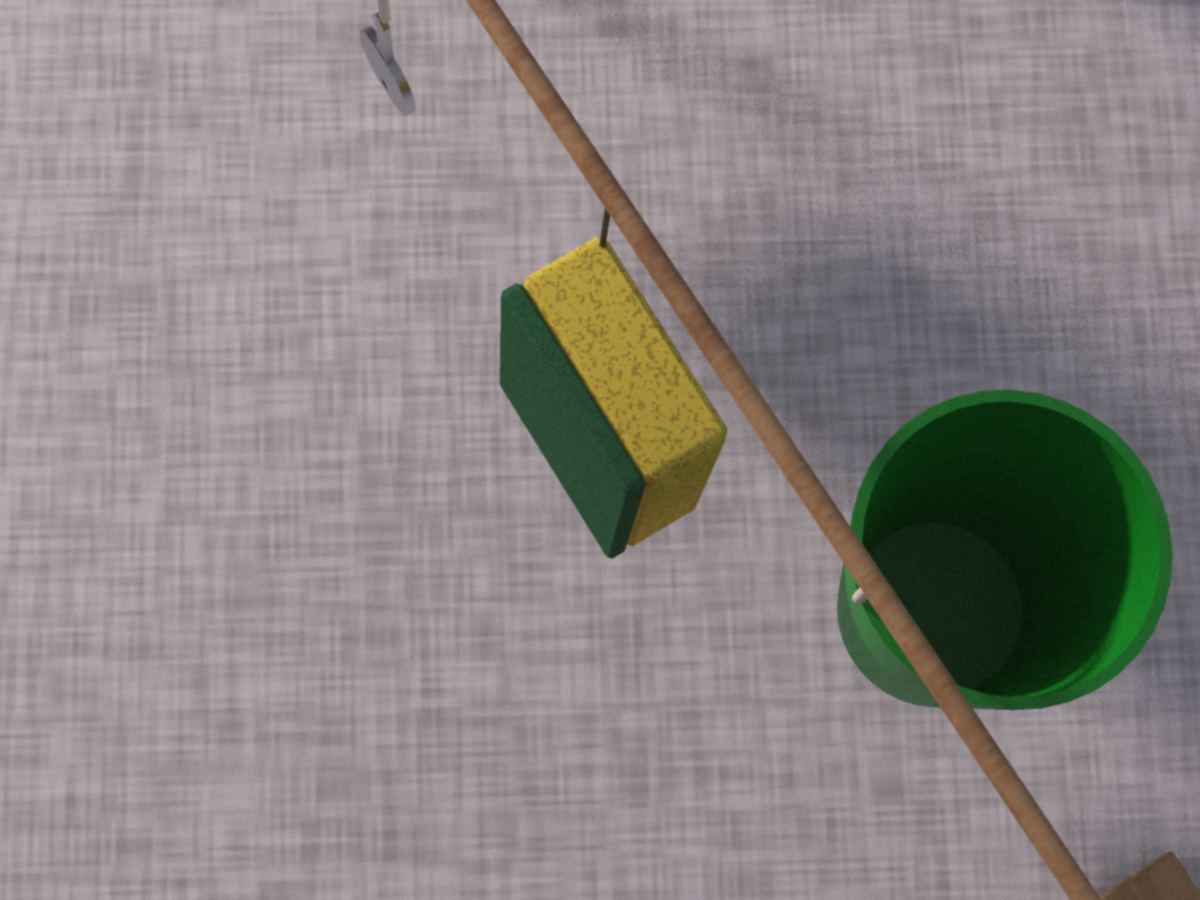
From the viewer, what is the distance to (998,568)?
0.65 meters

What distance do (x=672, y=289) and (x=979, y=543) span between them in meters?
0.16

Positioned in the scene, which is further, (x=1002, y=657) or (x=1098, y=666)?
(x=1002, y=657)

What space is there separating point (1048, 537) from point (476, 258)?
9.40 inches

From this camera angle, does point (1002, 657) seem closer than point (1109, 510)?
No

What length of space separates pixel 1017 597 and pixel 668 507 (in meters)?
0.10

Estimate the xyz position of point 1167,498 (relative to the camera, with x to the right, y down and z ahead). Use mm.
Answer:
(187, 16, 766)

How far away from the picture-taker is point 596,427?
0.57 meters

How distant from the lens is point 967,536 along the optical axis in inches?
25.68

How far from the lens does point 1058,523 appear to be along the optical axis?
0.61 metres

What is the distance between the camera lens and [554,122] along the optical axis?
1.799 ft

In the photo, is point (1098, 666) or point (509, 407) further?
point (509, 407)

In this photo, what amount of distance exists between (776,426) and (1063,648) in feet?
0.39

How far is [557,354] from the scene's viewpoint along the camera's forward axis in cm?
57.9

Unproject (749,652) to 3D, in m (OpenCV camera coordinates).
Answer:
(0.048, 0.065, 0.749)

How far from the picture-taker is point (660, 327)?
58.3cm

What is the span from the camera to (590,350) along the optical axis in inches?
22.81
